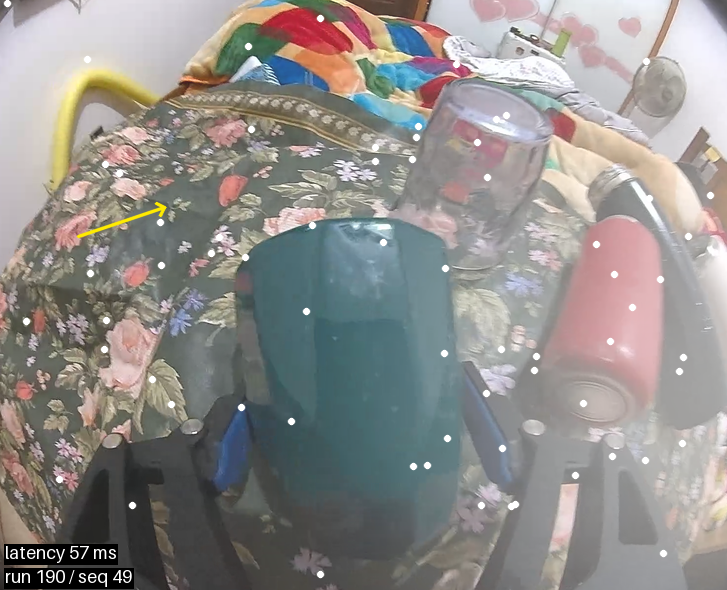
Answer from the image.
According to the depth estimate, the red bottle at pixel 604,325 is 4 inches from the camera.
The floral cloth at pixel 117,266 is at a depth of 6 inches.
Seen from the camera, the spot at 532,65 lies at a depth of 22 inches.
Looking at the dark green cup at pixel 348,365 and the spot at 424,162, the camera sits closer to the dark green cup at pixel 348,365.
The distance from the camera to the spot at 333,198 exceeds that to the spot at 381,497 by 4 inches.
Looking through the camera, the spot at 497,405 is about 3 inches away.
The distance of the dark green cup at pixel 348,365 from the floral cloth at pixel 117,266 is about 7 inches.
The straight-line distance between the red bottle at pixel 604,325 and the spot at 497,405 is 2 inches.
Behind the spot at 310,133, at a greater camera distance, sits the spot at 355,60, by 4 inches.
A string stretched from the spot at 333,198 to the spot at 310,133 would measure 8 inches.
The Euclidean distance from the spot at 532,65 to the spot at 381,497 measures 38 inches.
